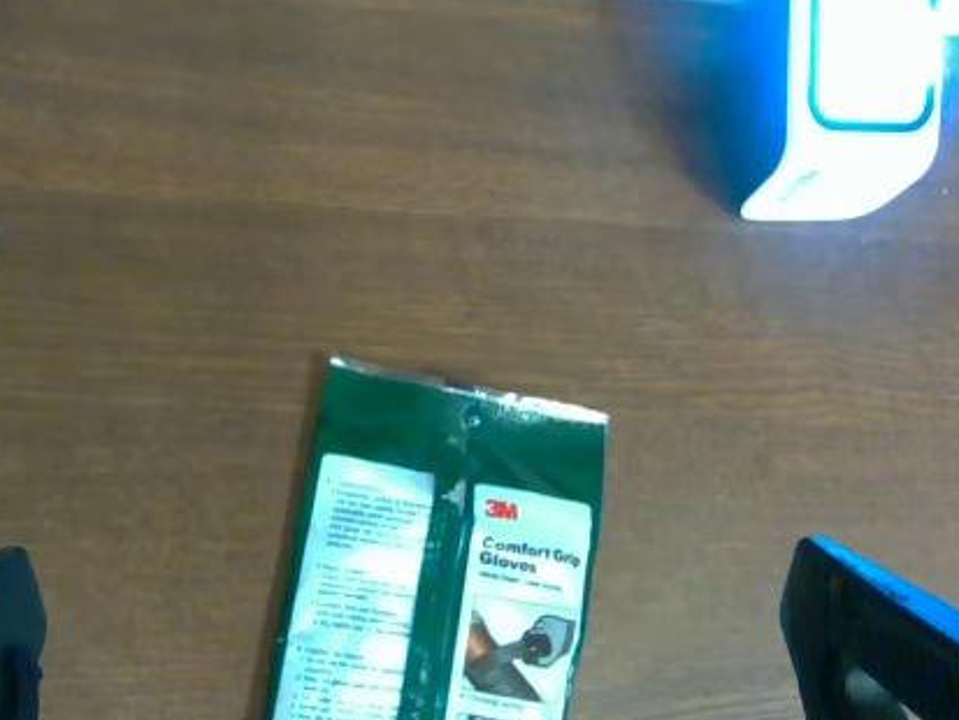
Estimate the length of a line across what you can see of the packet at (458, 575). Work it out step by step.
True size: about 13.5 cm
Edge pixels: (295, 544), (585, 599)
Size in pixels = sqrt((585 - 295)^2 + (599 - 544)^2) = 295 px
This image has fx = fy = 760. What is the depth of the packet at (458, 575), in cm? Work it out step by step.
Depth = focal length * true size / size in pixels = 760 * 13.5 / 295 = 34.8 cm
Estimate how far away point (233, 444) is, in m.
0.336
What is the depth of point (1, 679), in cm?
8.7
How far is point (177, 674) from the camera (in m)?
0.308
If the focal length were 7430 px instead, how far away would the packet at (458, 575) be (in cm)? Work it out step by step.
Depth = focal length * true size / size in pixels = 7430 * 13.5 / 295 = 340.0 cm
